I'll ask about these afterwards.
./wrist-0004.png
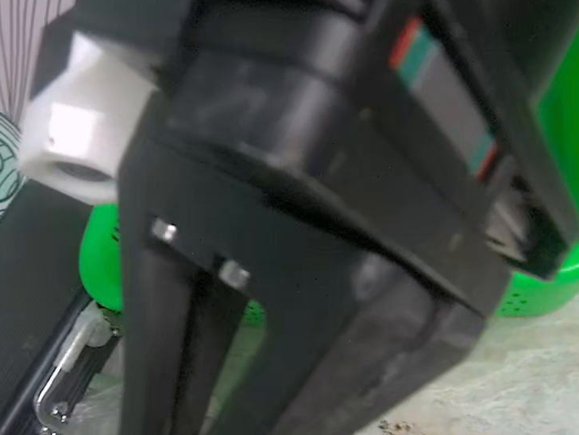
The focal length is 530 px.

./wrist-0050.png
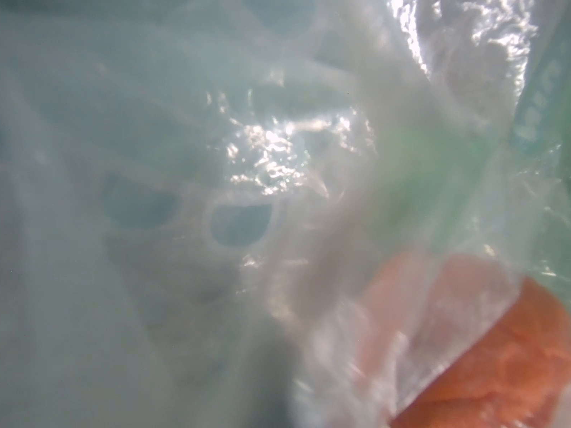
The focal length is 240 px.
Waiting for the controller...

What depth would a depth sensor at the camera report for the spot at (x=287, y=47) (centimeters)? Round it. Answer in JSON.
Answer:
{"answer_cm": 7}
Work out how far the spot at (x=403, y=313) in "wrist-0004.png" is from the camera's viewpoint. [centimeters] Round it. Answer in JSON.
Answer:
{"answer_cm": 8}
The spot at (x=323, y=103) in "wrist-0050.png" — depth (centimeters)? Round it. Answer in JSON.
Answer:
{"answer_cm": 7}
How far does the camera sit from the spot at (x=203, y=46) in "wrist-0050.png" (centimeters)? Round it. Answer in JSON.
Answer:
{"answer_cm": 6}
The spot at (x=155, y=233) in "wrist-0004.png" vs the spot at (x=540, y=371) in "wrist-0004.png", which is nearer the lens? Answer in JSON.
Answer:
{"answer": "spot at (x=155, y=233) in \"wrist-0004.png\""}
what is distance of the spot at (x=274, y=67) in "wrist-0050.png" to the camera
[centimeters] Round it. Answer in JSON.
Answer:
{"answer_cm": 7}
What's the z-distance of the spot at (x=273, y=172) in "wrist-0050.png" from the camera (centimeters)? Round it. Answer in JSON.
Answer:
{"answer_cm": 7}
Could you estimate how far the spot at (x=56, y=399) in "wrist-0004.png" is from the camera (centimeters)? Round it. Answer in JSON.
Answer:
{"answer_cm": 41}
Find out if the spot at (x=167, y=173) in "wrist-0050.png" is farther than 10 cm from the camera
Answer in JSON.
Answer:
{"answer": false}
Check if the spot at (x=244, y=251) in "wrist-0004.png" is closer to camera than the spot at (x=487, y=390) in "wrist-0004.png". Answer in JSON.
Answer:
{"answer": true}
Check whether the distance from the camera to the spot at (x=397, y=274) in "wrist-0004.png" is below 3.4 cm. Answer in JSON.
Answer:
{"answer": false}
